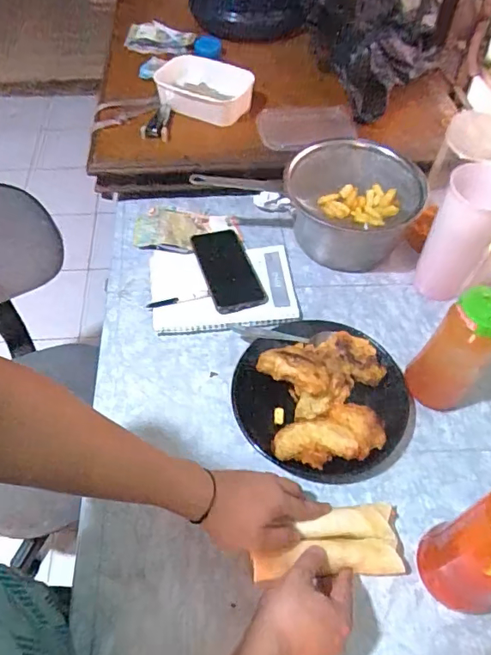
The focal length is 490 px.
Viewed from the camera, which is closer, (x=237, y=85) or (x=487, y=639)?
(x=487, y=639)

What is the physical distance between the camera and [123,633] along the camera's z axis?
0.49 metres

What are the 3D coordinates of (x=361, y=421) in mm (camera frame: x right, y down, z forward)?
(135, 109, 573)

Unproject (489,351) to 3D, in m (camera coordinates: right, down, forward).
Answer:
(0.270, 0.027, 0.546)

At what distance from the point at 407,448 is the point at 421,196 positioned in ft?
1.18

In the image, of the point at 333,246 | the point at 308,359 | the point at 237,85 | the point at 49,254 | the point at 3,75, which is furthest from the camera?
the point at 3,75

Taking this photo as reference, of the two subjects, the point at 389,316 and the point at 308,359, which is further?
the point at 389,316

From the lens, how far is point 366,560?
0.51 m

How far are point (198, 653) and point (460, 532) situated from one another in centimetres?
27.8

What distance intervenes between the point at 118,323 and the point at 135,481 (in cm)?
33.6

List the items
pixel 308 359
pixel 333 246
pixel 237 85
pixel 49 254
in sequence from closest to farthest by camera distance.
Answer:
pixel 308 359, pixel 333 246, pixel 237 85, pixel 49 254

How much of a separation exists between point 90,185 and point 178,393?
1.61 meters

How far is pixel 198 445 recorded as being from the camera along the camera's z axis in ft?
2.01

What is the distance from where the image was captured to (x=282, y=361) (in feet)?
2.00

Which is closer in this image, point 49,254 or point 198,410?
point 198,410

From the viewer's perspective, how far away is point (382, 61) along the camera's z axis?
82.7 centimetres

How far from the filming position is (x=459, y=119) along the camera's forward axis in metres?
0.67

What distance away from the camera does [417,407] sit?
0.64 m

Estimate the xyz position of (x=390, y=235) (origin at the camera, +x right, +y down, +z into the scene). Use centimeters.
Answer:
(21.2, -13.4, 72.4)

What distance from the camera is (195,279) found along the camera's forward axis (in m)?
0.75

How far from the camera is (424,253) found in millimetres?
704

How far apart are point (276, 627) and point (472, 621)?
0.813 feet

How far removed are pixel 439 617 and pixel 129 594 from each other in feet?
1.06
